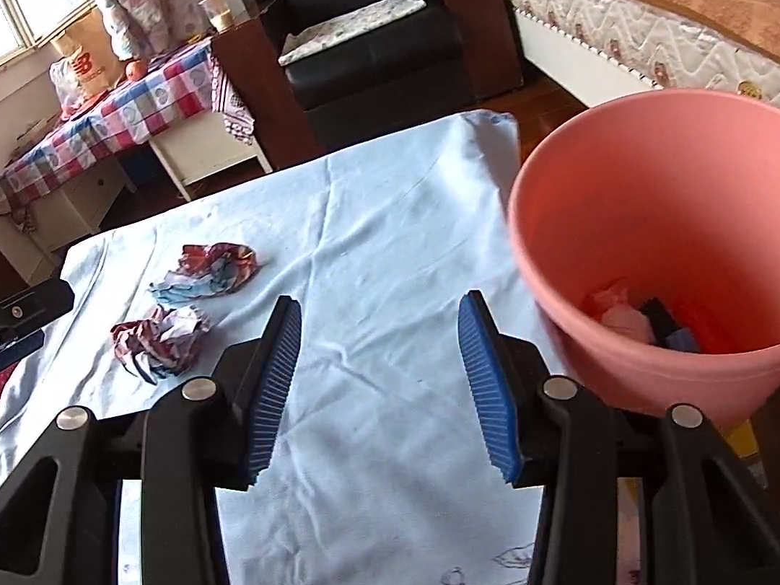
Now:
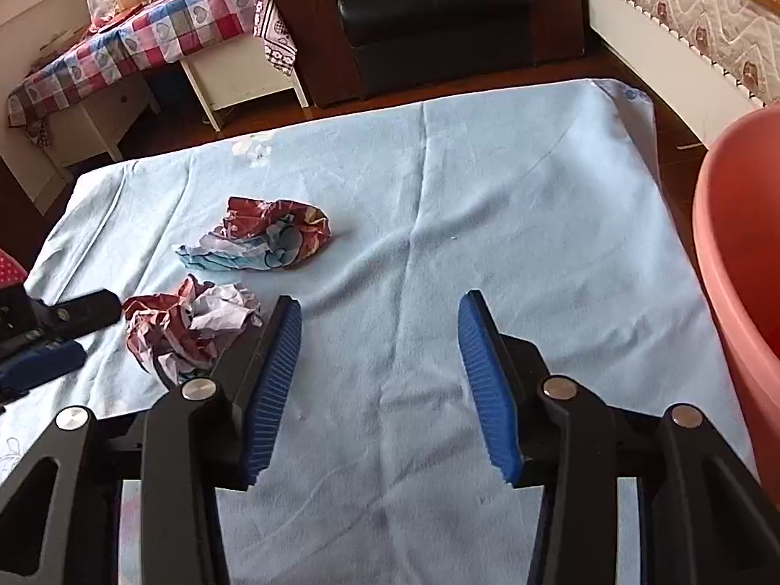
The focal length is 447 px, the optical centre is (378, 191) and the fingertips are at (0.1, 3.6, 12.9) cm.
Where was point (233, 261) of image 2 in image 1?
[189, 291]
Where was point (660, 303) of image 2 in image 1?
[489, 276]
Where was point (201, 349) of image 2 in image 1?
[166, 351]
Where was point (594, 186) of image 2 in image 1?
[451, 199]
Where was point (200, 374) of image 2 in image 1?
[168, 370]
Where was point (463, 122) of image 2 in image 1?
[358, 167]
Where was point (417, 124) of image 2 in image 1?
[323, 173]
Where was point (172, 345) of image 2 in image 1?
[144, 346]
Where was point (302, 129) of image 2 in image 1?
[240, 189]
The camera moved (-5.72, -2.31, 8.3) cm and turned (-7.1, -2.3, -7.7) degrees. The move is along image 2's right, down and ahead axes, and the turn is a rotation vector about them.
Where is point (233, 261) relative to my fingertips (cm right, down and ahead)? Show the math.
In image 1: (189, 291)
Lens distortion: too large to triangulate
Depth by eye ≈ 25.3 cm
Right of the camera ≈ -8.6 cm
Down from the camera ≈ 4.2 cm
Offset = (right, down, depth) - fingertips = (-8.6, 4.2, 25.3) - (0.1, 3.6, 12.9) = (-8.7, 0.6, 12.4) cm
Would the fingertips close on that exact spot? no
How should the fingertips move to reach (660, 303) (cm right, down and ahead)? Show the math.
In image 1: (489, 276)
Lens distortion: too large to triangulate
Depth by eye ≈ 16.6 cm
Right of the camera ≈ 12.6 cm
Down from the camera ≈ 5.0 cm
Offset = (right, down, depth) - fingertips = (12.6, 5.0, 16.6) - (0.1, 3.6, 12.9) = (12.5, 1.4, 3.7) cm
Would the fingertips close on that exact spot? no
